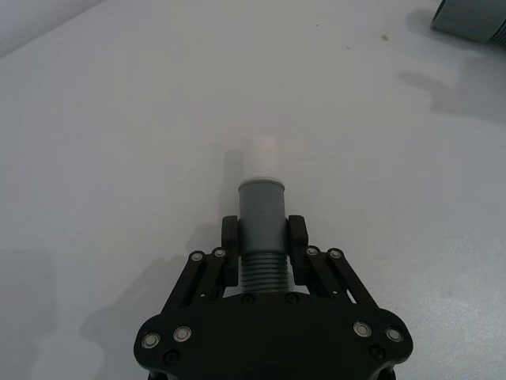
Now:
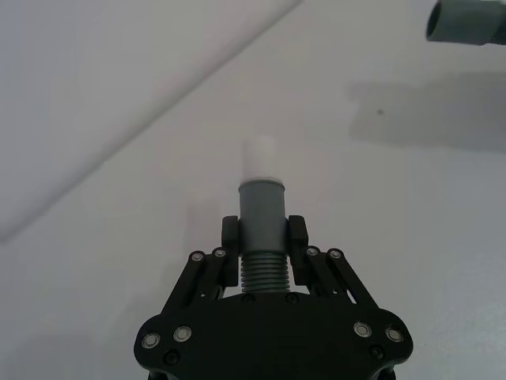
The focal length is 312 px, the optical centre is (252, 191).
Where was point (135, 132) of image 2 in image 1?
[76, 15]
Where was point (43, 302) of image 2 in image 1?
out of view
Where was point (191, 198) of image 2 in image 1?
[141, 108]
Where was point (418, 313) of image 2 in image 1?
[395, 275]
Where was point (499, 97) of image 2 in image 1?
out of view
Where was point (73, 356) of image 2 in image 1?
out of view
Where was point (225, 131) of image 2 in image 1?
[195, 32]
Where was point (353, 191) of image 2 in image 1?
[342, 127]
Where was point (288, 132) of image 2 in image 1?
[274, 46]
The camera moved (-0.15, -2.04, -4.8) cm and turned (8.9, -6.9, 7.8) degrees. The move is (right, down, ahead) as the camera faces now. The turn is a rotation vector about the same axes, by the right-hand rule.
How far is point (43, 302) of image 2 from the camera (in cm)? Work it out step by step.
In image 1: out of view, so can't triangulate
Depth by eye ~ 24.6 cm
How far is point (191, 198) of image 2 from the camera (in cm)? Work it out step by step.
In image 1: (141, 108)
Lens distortion: small
Corrected for the turn = (141, 108) rotated by (-8.9, 6.9, -7.8) degrees = (178, 172)
Parallax in y = 172 - 198 = -26 px
Pixels from centre = 172 - 191 = -19 px
Depth = (focal length * move down - pixels from centre * move ahead) / parallax = (312 * (-2.04) - (-19) * (-4.8)) / (-26) = (-636.48 - 91.2) / (-26) = -727.68 / (-26) = 28.0 cm
